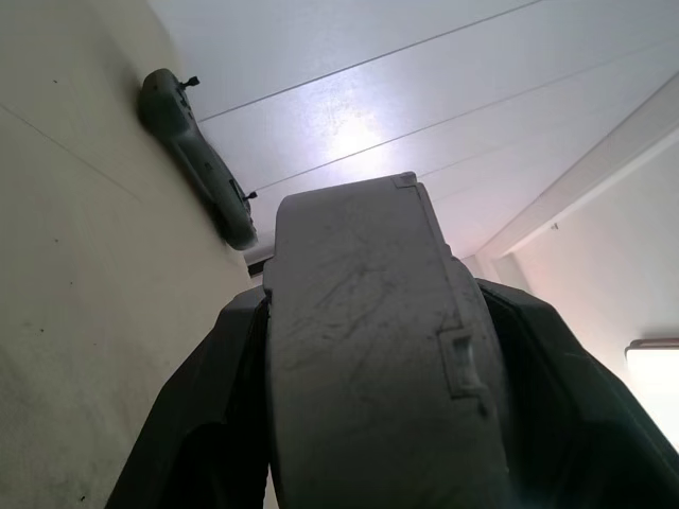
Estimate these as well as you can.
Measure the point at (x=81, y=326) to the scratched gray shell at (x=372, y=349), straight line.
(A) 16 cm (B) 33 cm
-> (A) 16 cm
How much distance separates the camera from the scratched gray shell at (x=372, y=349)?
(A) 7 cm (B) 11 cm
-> (A) 7 cm
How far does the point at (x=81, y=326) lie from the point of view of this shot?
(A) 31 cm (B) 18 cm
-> (B) 18 cm
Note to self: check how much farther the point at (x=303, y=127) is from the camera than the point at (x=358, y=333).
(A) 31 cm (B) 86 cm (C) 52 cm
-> (B) 86 cm
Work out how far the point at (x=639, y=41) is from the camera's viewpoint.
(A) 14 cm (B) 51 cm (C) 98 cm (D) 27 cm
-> (C) 98 cm
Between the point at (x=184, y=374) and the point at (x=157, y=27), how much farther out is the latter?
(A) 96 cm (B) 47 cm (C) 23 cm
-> (B) 47 cm
